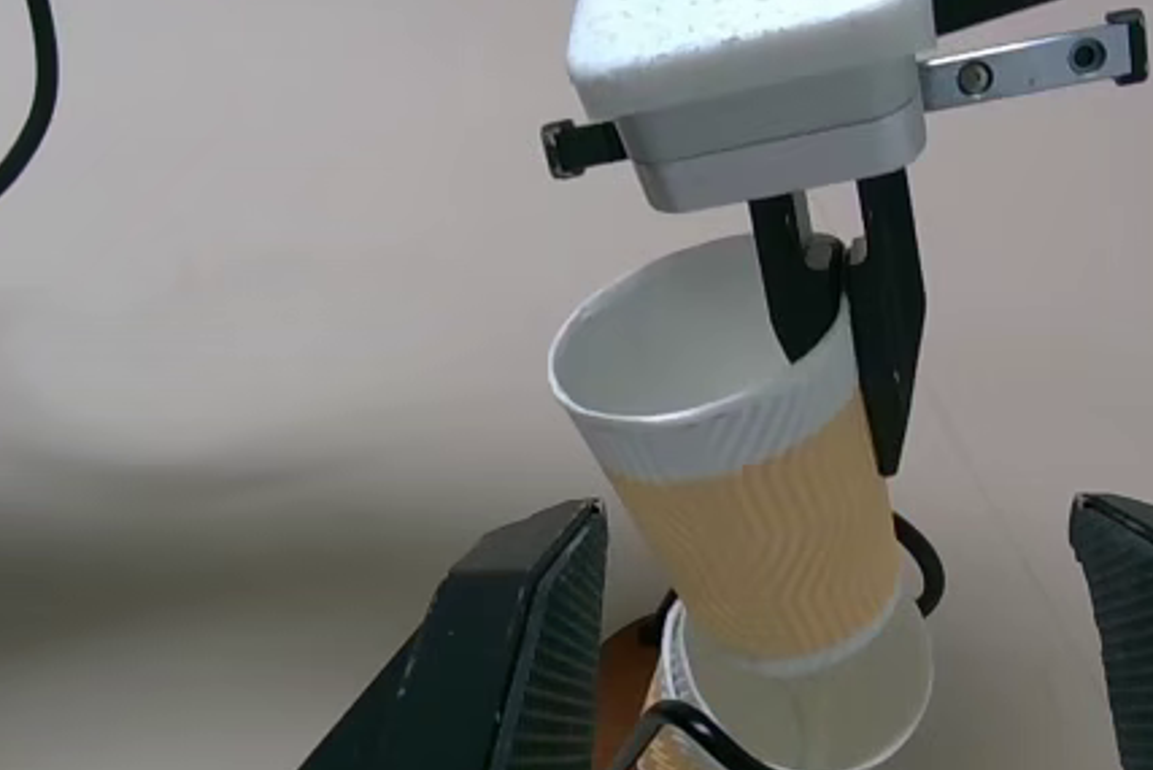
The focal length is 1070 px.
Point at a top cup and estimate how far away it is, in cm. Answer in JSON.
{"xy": [733, 449], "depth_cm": 21.2}
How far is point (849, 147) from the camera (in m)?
0.15
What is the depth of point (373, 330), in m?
0.44
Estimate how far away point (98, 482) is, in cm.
37.7
